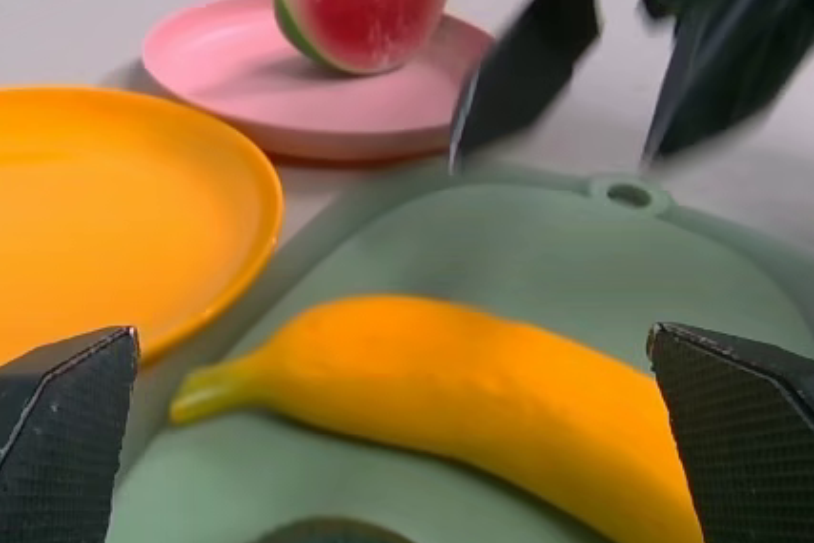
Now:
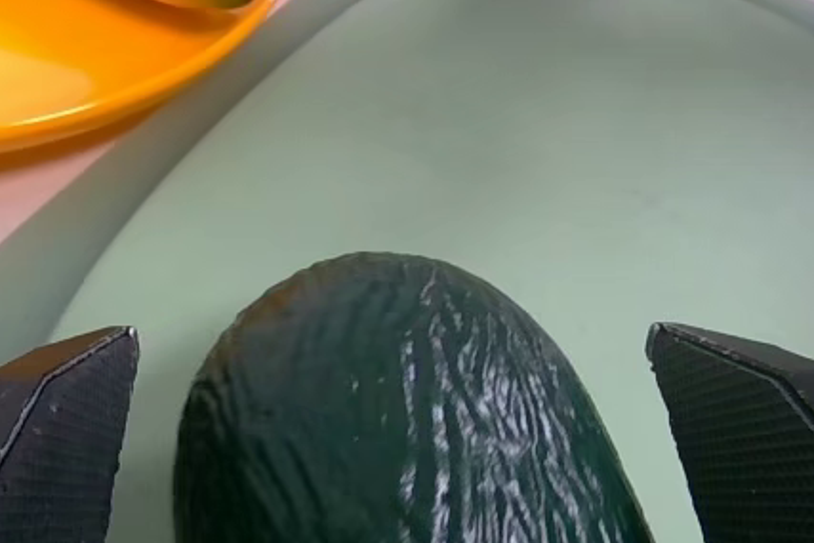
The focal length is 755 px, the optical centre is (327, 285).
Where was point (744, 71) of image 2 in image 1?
[682, 294]
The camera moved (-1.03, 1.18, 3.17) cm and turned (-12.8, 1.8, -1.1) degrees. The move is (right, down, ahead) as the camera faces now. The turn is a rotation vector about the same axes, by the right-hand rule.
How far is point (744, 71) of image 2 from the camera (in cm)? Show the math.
Match in image 1: (682, 294)
Lens distortion: small
With the camera's turn undone = (682, 294) rotated by (12.8, -1.8, 1.1) degrees = (662, 131)
Parallax in x = 662 - 744 = -82 px
Pixels from centre = 662 - 327 = 335 px
Depth = (focal length × move right - pixels from centre × move ahead) / parallax = (755 × (-1.03) - 335 × 3.17) / (-82) = (-777.65 - 1061.95) / (-82) = -1839.6 / (-82) = 22.4 cm
